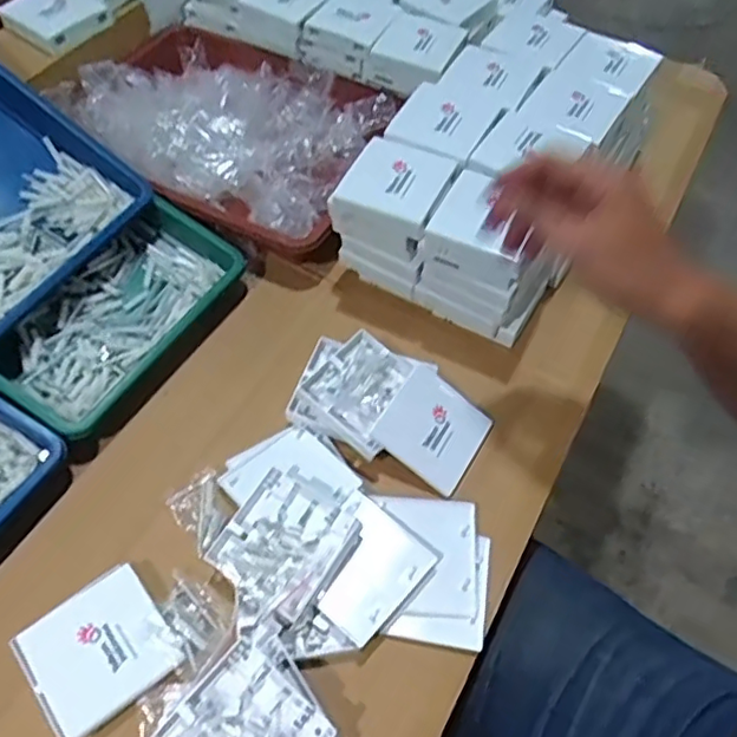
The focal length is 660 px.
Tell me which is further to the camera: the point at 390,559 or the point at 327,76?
the point at 327,76

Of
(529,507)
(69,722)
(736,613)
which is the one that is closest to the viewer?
(69,722)

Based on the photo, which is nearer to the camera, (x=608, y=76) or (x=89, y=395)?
(x=89, y=395)

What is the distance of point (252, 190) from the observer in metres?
0.70

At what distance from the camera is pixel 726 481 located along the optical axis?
4.352ft

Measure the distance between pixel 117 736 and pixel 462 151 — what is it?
0.54 meters

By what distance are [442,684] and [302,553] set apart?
134mm

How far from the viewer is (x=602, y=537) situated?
124.6 centimetres

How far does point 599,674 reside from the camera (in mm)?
445

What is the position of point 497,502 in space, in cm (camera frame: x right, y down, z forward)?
(10.5, 10.9, 53.9)

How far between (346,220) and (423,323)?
12.8 cm

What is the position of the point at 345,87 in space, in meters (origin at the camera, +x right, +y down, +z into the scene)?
(-0.027, -0.327, 0.773)

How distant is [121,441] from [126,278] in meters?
0.16

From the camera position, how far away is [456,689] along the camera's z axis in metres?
0.47

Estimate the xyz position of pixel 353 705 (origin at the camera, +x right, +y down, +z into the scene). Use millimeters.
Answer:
(-10, 234, 459)

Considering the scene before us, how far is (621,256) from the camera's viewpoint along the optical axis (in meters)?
0.42

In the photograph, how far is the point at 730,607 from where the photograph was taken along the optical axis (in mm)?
1157

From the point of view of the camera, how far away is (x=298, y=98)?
0.78m

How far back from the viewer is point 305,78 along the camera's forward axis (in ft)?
2.56

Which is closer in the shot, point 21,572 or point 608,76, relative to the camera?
point 21,572

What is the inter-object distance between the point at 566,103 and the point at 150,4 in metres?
0.57

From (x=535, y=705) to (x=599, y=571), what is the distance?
85.9 cm

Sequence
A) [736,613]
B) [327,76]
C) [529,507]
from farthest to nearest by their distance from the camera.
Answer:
[736,613] → [327,76] → [529,507]
